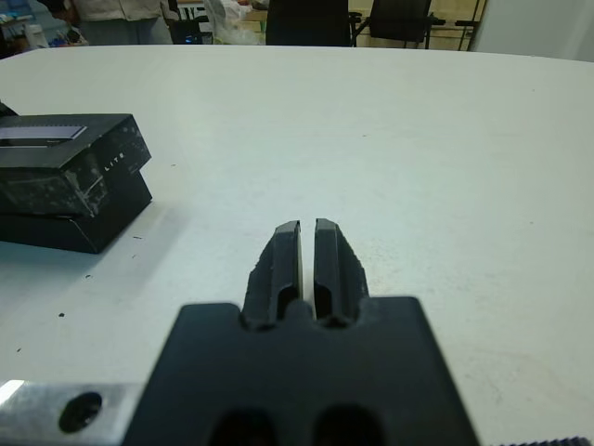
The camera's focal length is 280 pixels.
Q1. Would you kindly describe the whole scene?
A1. A dark gripper points out over a large, mostly empty white table. A black box with "LITE" printed on it sits at the left, and a silver metal piece with a hole shows at the bottom left. Dark chairs and some clutter can be seen beyond the far edge of the table.

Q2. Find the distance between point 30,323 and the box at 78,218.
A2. About 4.6 cm

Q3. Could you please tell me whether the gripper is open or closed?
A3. Nearly closed, with a narrow gap.

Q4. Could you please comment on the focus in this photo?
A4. Nearest part of the gripper is blurry.

